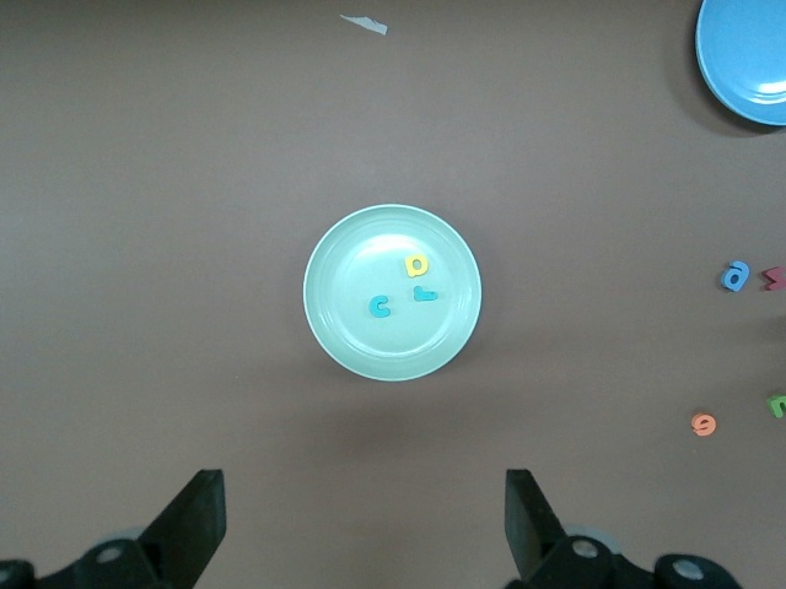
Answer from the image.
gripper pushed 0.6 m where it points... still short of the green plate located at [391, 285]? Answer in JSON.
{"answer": false}
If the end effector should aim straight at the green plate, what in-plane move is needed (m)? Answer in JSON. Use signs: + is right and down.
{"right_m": 0.00, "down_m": -0.05}
